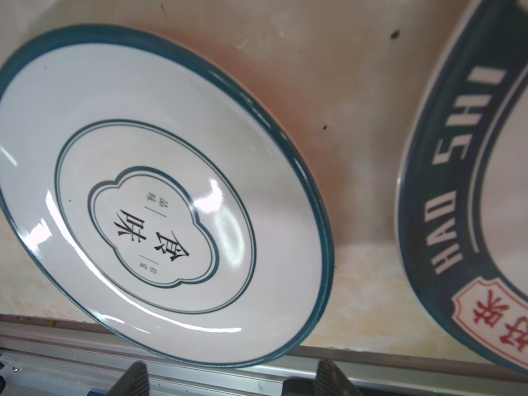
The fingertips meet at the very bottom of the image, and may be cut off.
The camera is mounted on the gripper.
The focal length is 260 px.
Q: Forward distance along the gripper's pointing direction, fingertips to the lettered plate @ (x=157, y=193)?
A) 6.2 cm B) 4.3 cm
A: A) 6.2 cm
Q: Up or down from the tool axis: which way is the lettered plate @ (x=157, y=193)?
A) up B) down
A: A) up
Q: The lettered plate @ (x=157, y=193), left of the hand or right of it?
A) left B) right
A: A) left
